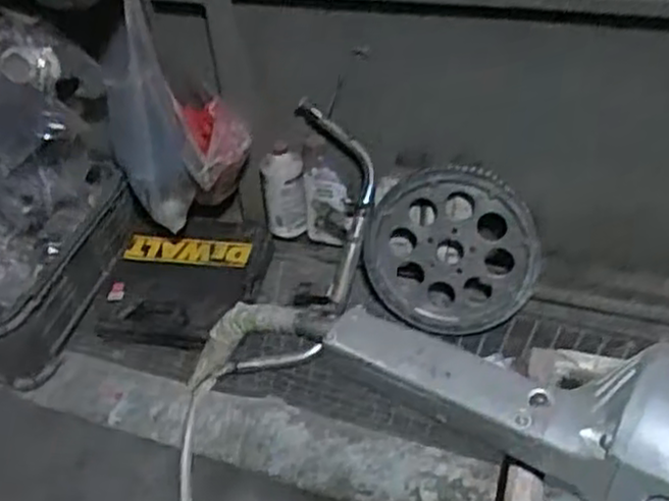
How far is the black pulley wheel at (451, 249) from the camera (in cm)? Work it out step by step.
Opposite edges: (361, 249), (541, 249)
Actual size ≈ 34.3 cm
Size in pixels = 541 - 361 = 180 px
Focal length ≈ 790 px
Distance = focal length × actual size / size in pixels = 790 × 34.3 / 180 = 150.5 cm
